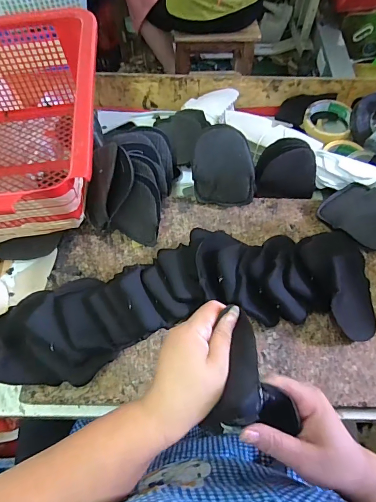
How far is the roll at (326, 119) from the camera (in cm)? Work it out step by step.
Edge pixels: (302, 121), (349, 121)
Real size: about 8.4 cm
Apparent size = 349 - 302 = 47 px
Focal length: about 360 px
Depth = focal length * real size / apparent size = 360 * 8.4 / 47 = 64.3 cm
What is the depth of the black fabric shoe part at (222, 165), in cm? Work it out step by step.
Edge pixels: (222, 124), (222, 206)
Real size: about 11.9 cm
Apparent size = 206 - 124 = 82 px
Depth = focal length * real size / apparent size = 360 * 11.9 / 82 = 52.2 cm
